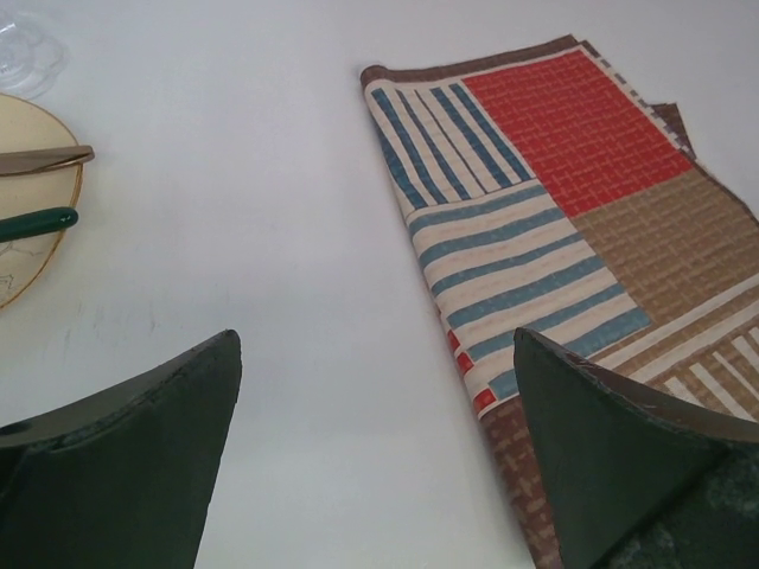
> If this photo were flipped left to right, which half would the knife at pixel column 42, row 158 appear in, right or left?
Right.
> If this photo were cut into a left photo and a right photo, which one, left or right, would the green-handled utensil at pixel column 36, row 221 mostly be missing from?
Right.
